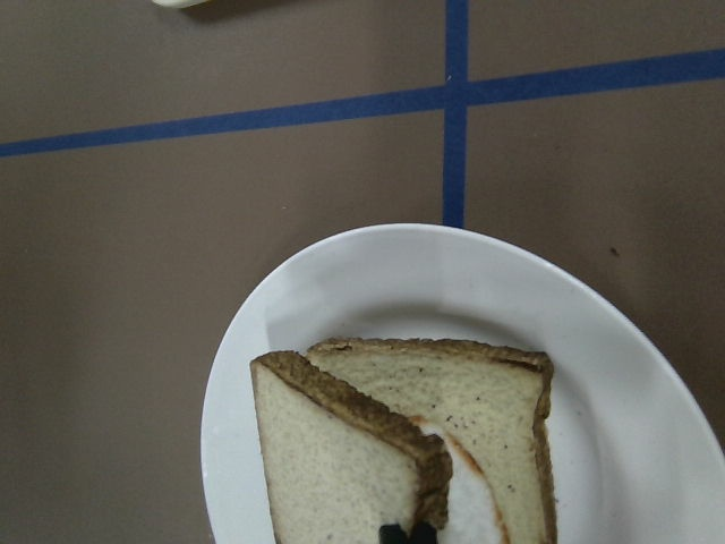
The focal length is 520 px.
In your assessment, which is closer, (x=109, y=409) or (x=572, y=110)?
(x=572, y=110)

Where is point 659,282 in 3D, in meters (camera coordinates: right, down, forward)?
(0.109, 0.005, 0.193)

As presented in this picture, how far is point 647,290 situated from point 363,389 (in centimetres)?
12.0

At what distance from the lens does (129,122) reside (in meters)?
0.33

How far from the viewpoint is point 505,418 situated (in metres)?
0.20

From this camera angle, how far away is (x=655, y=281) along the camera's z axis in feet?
0.64

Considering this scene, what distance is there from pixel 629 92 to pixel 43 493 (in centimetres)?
47.1

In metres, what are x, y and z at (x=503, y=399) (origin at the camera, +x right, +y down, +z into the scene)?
(0.052, 0.048, 0.195)

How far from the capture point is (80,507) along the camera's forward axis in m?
0.38

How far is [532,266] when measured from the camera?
0.18 meters

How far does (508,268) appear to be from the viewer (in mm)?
186

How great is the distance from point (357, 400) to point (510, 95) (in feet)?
0.46

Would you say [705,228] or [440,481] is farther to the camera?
[705,228]

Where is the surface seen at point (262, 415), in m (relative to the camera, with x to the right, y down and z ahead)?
(-0.038, 0.054, 0.194)

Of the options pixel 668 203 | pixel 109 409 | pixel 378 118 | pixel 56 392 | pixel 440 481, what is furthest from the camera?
pixel 56 392

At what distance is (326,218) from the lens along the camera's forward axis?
0.862ft

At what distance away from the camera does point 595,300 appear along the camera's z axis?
17.0 centimetres

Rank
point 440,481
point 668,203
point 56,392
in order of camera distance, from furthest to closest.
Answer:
point 56,392
point 668,203
point 440,481

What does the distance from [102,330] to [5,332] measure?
126mm

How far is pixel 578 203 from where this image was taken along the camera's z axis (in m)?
0.21

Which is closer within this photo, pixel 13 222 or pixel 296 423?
pixel 296 423

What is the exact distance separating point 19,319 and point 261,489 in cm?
26.8

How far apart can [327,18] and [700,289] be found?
202 millimetres
